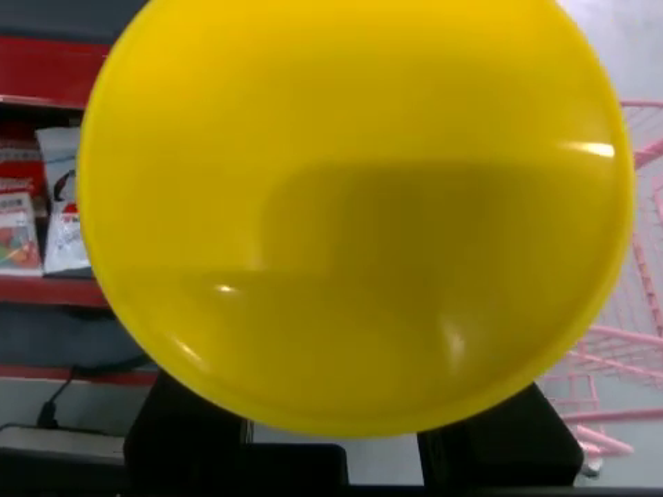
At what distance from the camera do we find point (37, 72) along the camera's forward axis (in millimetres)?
264

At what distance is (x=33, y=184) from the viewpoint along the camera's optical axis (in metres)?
0.615

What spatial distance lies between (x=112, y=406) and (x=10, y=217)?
21.86 inches

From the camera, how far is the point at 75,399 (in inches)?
38.24

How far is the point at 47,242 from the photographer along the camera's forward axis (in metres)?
0.615

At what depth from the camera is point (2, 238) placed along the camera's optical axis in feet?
1.962

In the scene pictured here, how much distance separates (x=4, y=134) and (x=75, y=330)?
18.88 inches

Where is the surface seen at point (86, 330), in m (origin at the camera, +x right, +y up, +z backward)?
(-0.558, -0.188, -0.979)

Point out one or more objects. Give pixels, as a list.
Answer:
- yellow lid [352,207]

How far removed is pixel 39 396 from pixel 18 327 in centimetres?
16.3

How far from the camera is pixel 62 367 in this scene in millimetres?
956

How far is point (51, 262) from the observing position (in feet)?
2.003

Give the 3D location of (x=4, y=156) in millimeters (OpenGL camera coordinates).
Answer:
(-498, 141, -643)

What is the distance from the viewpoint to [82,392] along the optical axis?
97.8 centimetres
